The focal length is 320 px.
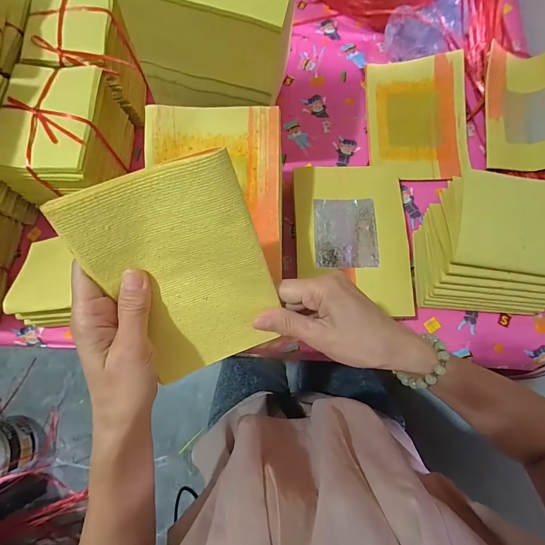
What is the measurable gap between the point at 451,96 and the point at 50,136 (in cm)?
61.9

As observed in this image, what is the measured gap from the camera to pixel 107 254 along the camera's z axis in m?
0.215

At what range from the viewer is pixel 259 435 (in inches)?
13.09

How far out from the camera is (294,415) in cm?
48.9

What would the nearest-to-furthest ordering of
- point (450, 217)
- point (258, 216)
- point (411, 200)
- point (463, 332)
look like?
point (258, 216) → point (450, 217) → point (463, 332) → point (411, 200)

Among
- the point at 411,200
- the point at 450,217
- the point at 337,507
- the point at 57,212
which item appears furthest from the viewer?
the point at 411,200

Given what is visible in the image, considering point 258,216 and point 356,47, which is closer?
point 258,216

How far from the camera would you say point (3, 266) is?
0.475 m

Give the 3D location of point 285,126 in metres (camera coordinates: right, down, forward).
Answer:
(0.023, -0.255, 0.561)

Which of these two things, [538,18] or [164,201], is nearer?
[164,201]

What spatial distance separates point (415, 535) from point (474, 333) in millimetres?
350

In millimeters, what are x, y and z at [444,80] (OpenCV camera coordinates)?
(299, -334, 560)

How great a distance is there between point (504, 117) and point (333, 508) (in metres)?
0.622

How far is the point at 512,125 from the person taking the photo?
52.3cm

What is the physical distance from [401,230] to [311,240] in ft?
0.429

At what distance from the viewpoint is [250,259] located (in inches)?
9.38

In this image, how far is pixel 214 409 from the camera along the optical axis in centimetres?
60.3

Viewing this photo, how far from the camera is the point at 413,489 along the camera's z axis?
227 mm

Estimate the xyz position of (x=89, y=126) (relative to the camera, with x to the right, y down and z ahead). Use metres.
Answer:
(-0.238, -0.190, 0.419)

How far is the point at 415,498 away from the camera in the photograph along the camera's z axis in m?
0.216

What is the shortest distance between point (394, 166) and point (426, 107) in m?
0.137

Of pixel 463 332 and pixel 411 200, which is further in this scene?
pixel 411 200

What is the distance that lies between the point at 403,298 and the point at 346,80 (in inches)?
16.36
